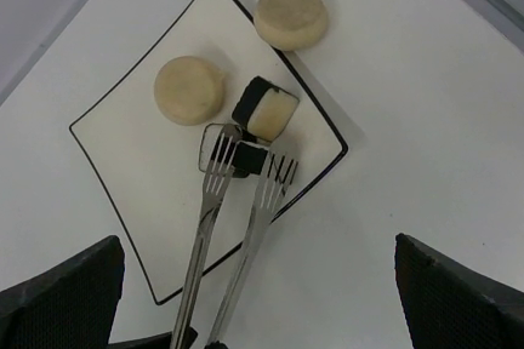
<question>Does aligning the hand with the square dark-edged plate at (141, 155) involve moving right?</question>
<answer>No</answer>
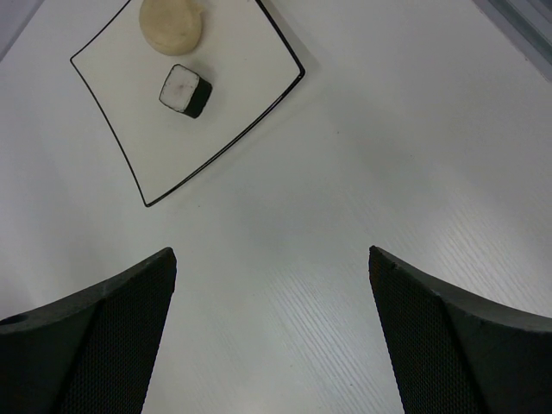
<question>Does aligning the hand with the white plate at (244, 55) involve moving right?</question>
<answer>No</answer>
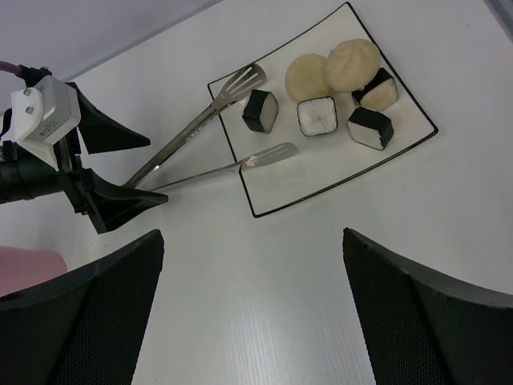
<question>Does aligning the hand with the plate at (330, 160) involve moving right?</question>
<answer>Yes</answer>
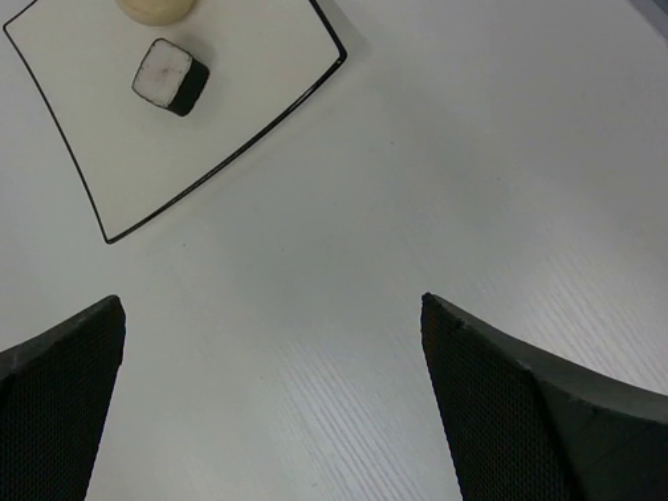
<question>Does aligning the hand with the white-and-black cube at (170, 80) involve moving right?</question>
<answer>No</answer>
